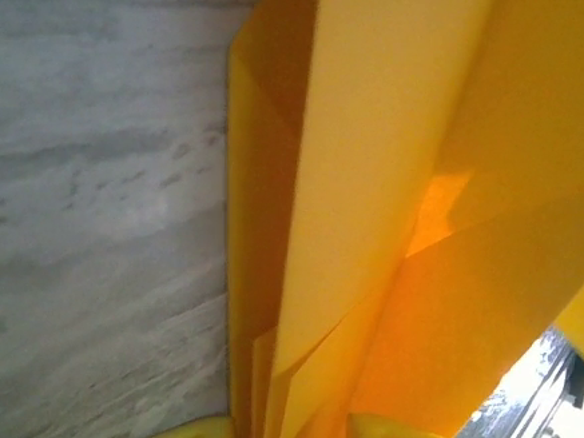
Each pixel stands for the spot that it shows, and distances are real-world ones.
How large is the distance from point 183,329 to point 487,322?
0.185ft

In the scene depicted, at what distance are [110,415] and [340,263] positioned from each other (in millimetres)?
41

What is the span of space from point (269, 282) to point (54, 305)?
3.3 centimetres

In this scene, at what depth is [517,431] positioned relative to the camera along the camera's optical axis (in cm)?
26.4

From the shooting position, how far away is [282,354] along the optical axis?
0.253 ft

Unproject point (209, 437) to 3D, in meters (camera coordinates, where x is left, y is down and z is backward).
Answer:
(0.013, 0.033, -0.078)

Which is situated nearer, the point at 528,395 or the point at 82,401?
the point at 82,401

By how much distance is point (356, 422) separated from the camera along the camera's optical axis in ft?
0.27

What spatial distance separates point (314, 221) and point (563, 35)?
0.176ft

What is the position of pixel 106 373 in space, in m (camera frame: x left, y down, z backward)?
(0.025, 0.021, -0.070)

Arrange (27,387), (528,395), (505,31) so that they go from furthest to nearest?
(528,395) > (505,31) > (27,387)

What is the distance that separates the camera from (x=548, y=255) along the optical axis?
93 mm

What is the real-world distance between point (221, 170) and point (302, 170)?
0.01 m

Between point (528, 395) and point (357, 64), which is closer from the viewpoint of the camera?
point (357, 64)

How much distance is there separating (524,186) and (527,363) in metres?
0.17

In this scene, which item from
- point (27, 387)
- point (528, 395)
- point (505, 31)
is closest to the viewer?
point (27, 387)

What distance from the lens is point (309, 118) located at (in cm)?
6.6

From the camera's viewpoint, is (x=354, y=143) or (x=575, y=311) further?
(x=575, y=311)

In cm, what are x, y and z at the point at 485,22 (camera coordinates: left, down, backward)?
(-3.4, -3.4, -9.3)

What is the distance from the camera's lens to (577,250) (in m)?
0.09

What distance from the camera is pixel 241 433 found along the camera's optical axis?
3.51 inches

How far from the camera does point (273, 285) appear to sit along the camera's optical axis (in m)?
0.08

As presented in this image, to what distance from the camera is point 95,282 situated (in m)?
0.07
